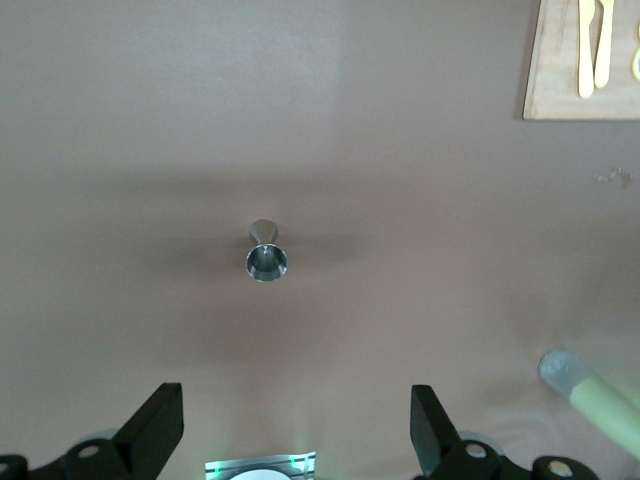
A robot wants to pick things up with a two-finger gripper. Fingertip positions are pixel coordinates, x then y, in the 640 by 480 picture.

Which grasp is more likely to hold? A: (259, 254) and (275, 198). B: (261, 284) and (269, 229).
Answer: B

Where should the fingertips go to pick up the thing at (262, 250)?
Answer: [[238, 261], [293, 253]]

